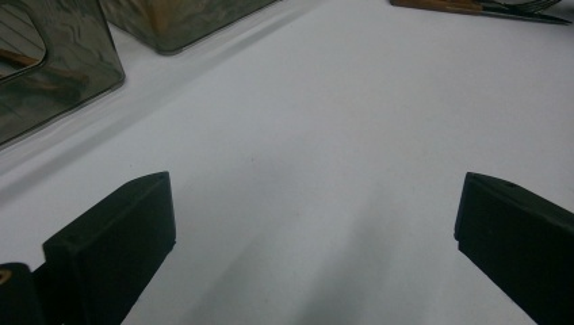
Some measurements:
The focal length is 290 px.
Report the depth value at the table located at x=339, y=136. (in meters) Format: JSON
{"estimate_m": 0.180}
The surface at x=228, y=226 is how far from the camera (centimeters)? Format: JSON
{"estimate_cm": 13.6}
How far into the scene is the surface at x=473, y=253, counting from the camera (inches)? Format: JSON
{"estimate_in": 3.2}
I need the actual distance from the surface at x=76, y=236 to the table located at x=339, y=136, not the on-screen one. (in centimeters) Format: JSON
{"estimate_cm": 14.8}
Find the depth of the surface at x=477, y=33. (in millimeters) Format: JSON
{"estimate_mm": 287}
